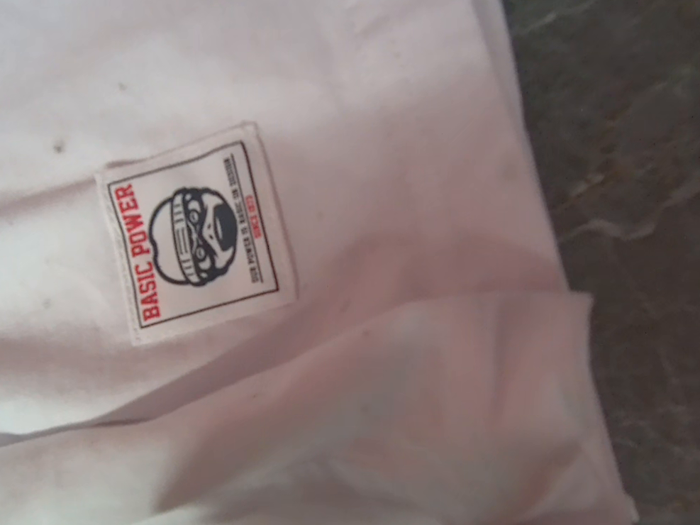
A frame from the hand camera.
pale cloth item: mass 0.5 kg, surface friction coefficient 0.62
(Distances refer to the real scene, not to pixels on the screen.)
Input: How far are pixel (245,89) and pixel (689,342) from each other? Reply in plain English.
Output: It comes to 0.112 metres.
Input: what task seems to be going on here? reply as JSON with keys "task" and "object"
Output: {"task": "possibly handling or folding cloth", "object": "pale cloth item with a sewn patch"}
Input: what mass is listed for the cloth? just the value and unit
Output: 0.5 kg
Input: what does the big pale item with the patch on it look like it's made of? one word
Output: Fabric
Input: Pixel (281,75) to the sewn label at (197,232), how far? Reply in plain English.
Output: Around 0.038 metres.
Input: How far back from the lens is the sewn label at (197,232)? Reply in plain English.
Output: Around 0.108 metres.
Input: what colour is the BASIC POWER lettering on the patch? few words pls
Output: Red
